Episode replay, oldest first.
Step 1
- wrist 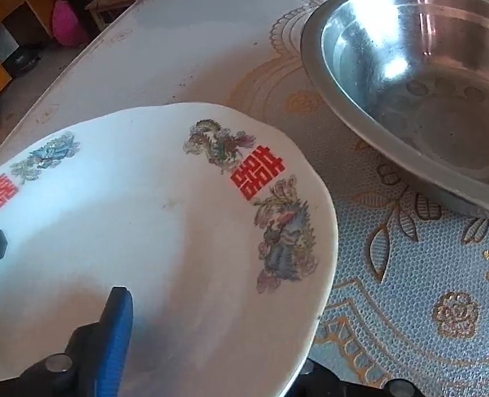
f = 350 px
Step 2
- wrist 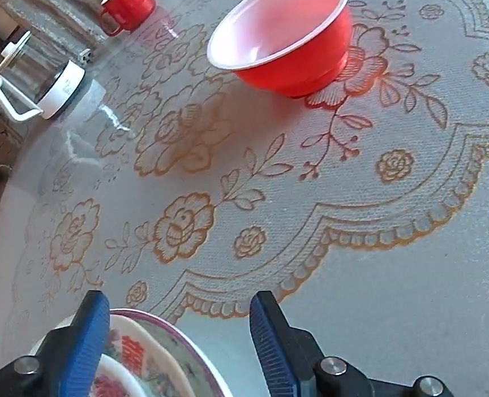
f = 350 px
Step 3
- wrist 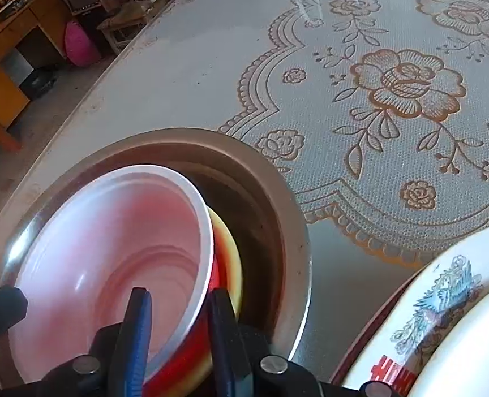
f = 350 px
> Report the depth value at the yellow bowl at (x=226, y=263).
13.6 centimeters
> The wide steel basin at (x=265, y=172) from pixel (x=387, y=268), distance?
7.8 centimeters
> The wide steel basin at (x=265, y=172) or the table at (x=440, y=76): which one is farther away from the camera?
The table
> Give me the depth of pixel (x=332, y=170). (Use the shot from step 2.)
19.6 centimeters
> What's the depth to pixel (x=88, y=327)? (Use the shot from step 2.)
8.8 centimeters
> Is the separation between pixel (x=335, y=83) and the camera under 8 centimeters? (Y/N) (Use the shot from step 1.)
N
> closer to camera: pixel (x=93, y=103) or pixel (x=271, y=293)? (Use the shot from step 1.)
Pixel (x=271, y=293)
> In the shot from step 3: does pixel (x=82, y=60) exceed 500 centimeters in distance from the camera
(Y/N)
N
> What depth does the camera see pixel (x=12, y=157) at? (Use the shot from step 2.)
202.8 centimeters
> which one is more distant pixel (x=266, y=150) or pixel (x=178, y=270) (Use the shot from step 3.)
Pixel (x=266, y=150)
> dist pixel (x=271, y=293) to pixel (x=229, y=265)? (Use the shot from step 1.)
2.9 centimeters
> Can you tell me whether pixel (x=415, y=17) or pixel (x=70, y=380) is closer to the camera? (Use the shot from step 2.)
Pixel (x=70, y=380)
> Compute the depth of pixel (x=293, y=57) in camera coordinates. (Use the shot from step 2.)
19.0 centimeters
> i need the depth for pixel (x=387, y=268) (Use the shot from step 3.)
16.1 centimeters
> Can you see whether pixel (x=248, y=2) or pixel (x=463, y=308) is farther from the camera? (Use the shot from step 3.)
Pixel (x=248, y=2)
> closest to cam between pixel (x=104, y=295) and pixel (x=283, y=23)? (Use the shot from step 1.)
Pixel (x=104, y=295)
